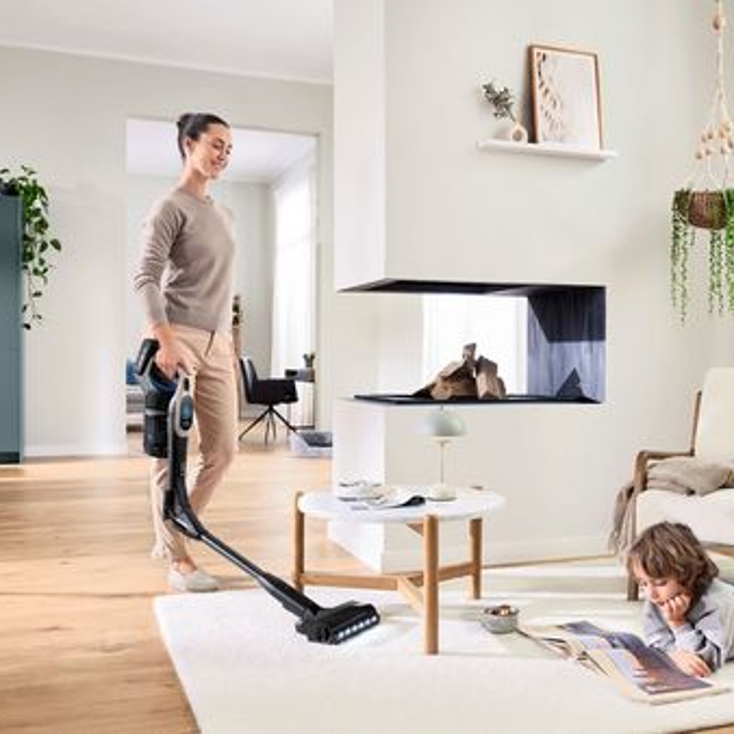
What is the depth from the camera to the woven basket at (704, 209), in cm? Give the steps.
Opposite edges: (673, 209), (728, 209)
Actual size parallel to the image plane ~ 22.4 cm
Size in the image = 728 - 673 = 55 px
Focal length ~ 890 px
Depth = focal length * actual size / size in the image = 890 * 22.4 / 55 = 362.5 cm
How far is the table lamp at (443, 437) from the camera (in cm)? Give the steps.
Opposite edges: (443, 407), (443, 501)
Actual size parallel to the image plane ~ 30.2 cm
Size in the image = 501 - 407 = 94 px
Depth = focal length * actual size / size in the image = 890 * 30.2 / 94 = 285.9 cm
